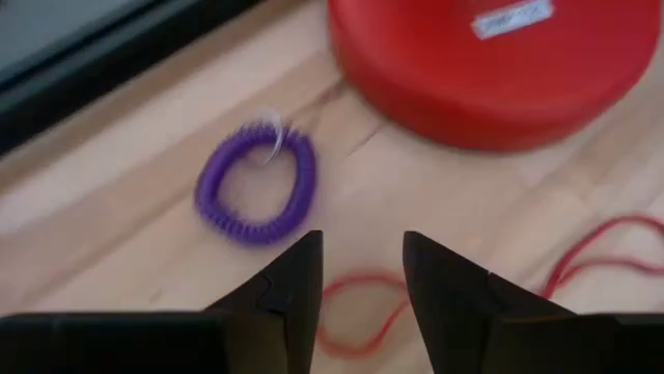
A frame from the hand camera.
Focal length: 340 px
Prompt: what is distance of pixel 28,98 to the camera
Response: That's 5.6 in.

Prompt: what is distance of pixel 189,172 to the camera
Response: That's 5.8 in.

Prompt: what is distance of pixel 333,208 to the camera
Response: That's 5.6 in.

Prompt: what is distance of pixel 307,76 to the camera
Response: That's 6.3 in.

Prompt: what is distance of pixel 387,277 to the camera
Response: That's 5.2 in.

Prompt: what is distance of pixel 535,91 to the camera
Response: That's 5.0 in.

